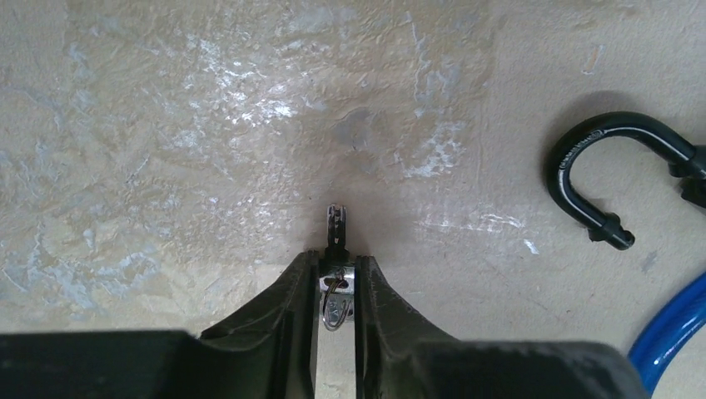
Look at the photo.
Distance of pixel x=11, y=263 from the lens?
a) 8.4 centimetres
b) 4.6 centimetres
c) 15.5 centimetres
c) 15.5 centimetres
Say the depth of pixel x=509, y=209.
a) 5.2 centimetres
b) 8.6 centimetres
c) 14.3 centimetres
c) 14.3 centimetres
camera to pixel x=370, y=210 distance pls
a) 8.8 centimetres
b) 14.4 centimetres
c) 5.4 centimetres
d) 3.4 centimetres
b) 14.4 centimetres
